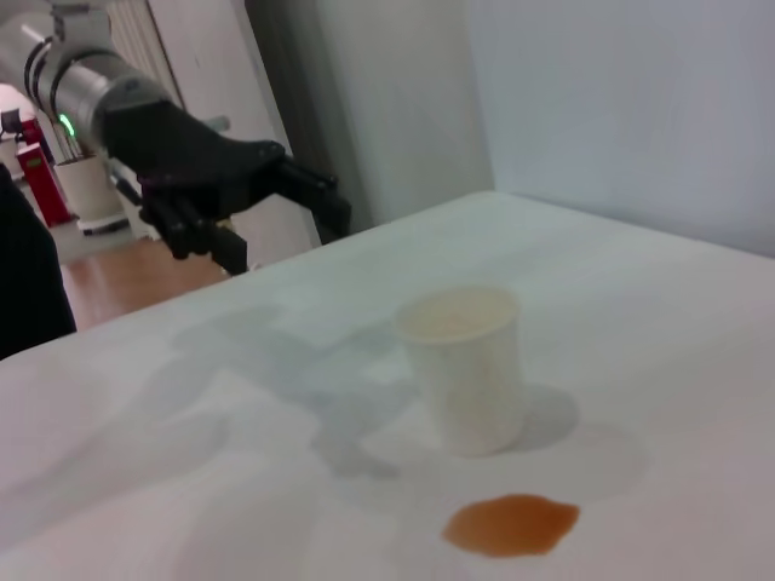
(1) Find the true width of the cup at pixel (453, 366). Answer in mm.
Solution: 56 millimeters
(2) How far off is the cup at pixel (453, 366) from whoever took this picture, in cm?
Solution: 38.4 centimeters
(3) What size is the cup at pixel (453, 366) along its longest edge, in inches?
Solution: 3.7 inches
